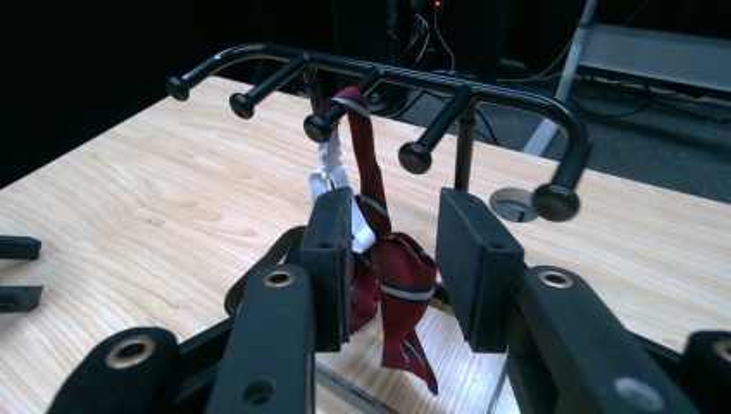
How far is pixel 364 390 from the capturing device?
245 mm

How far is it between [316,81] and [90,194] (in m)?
0.382

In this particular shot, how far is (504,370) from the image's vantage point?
246 millimetres

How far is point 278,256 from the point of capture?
1.061 ft

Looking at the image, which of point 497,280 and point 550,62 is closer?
point 497,280

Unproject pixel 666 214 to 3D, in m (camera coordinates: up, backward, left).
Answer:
(-0.007, -0.337, -0.274)

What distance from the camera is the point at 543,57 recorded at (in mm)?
1694

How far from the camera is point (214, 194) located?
0.416 meters

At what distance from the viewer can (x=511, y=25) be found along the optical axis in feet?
5.787

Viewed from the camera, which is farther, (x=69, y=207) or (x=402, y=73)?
(x=69, y=207)

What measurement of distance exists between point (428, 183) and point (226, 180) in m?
0.230

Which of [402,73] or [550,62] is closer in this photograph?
[402,73]

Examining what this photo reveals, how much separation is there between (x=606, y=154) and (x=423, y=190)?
127.1cm

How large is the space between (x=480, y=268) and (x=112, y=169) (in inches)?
20.66

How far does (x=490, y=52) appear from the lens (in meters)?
1.469

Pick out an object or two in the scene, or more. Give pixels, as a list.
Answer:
- tie (392, 276)

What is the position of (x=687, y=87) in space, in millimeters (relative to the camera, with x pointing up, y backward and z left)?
(486, -1513, -1310)

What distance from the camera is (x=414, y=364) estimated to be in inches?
8.65
